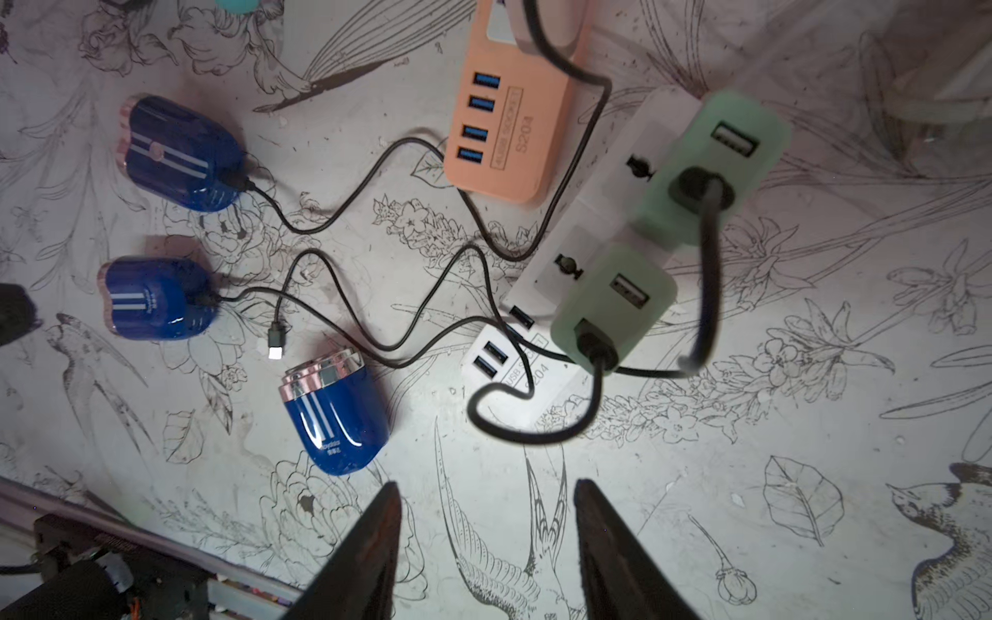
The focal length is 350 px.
Reaching the white power strip located at column 596, row 215 means the fingers travel 48 mm to the right, 51 mm up and 96 mm forward.
The fingertips would come level with the loose plug located at column 277, row 344 after a forward move of 141 mm.
